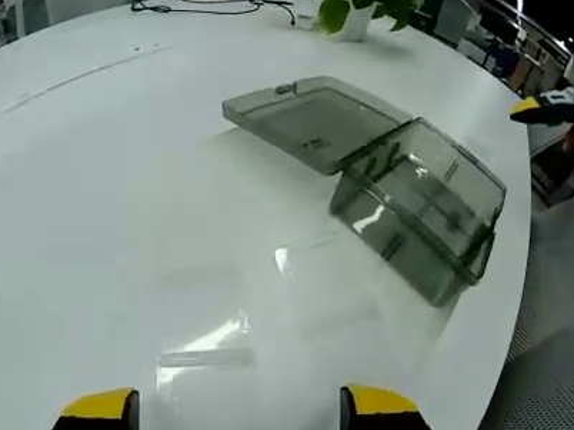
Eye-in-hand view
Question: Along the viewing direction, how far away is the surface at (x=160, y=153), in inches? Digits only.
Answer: 9.2

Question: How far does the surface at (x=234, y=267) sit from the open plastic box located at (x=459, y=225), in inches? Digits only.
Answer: 8.5

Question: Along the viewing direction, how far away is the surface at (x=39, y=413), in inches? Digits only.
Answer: 3.5

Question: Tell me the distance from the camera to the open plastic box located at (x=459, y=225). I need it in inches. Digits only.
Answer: 10.2

